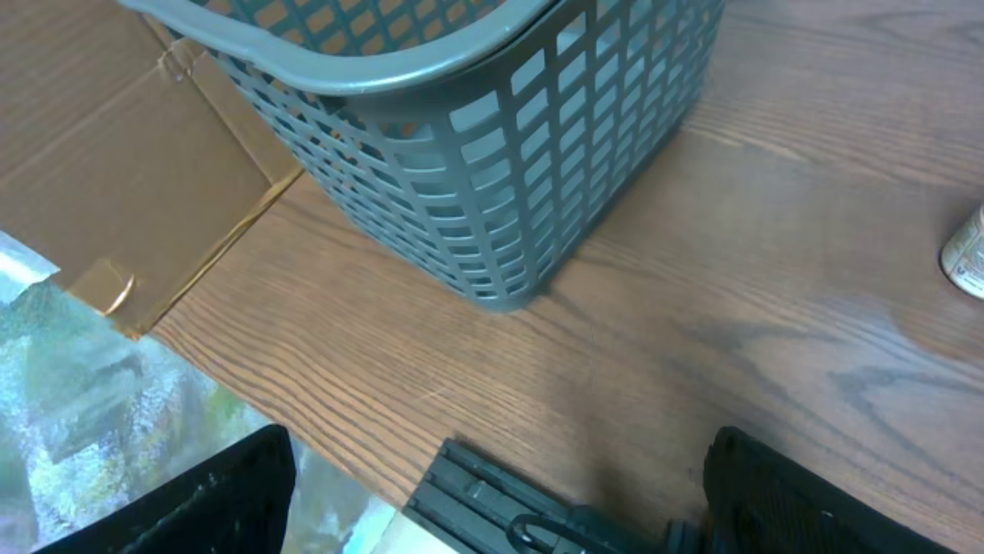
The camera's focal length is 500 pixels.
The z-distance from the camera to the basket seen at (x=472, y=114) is 23.3 centimeters.
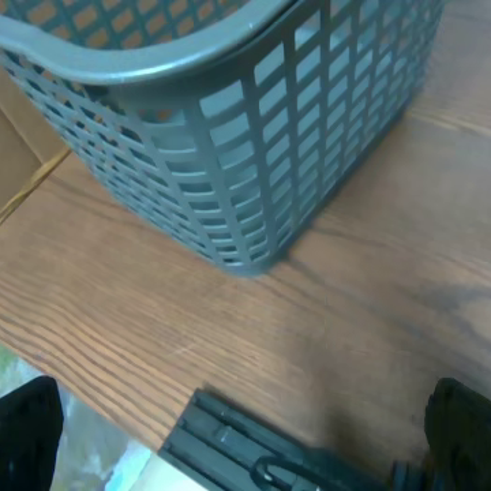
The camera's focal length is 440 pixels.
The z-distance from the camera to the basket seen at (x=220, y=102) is 23.3 centimeters.
